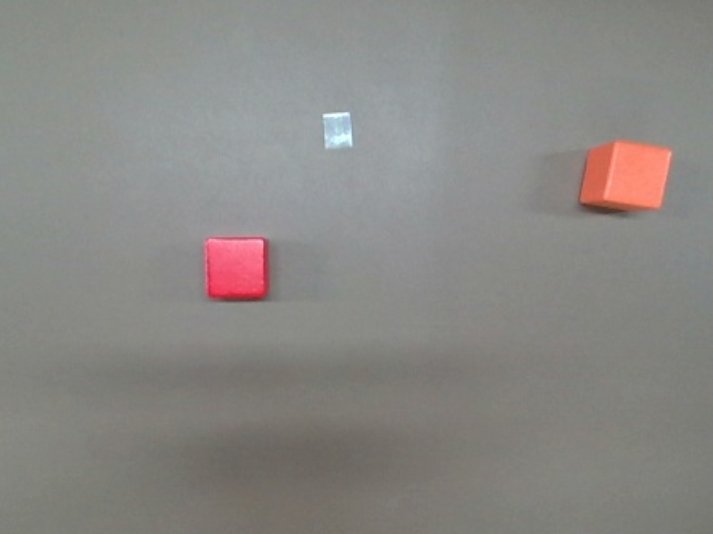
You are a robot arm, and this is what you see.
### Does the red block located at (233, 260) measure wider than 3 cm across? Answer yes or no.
yes

